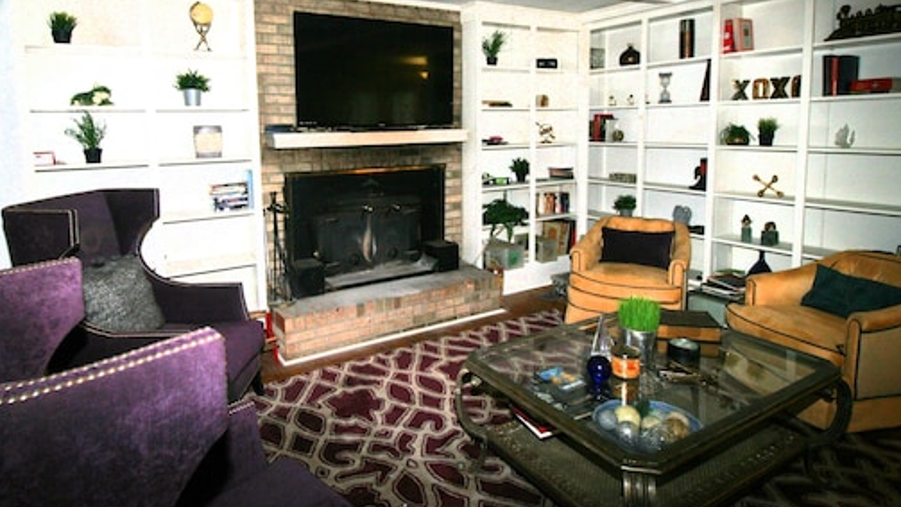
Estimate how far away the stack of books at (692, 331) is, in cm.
251.6
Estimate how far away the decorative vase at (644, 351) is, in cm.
233.2
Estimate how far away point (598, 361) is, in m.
2.12
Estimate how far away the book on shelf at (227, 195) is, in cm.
368.6
